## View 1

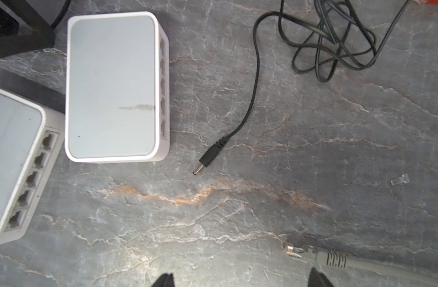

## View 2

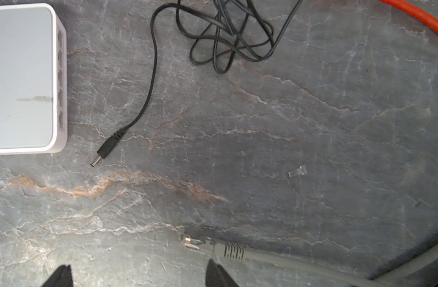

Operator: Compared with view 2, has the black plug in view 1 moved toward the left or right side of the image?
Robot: right
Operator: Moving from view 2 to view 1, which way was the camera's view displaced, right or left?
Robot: left
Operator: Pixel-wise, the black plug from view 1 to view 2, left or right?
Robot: left
